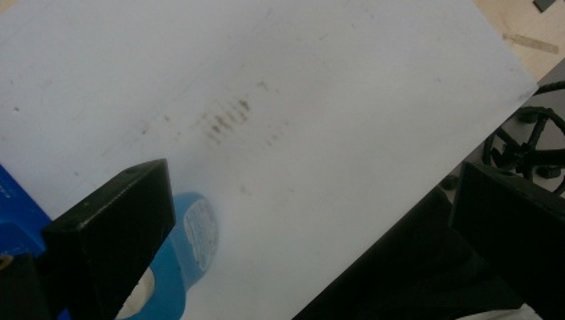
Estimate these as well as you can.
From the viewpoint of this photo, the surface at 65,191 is 34.0 centimeters away.
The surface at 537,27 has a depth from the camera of 39.2 centimeters.
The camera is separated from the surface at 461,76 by 36.7 centimeters.
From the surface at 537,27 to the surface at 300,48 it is 33.1 centimeters.
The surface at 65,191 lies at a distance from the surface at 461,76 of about 50.9 centimeters.
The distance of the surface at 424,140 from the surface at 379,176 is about 7.5 centimeters.
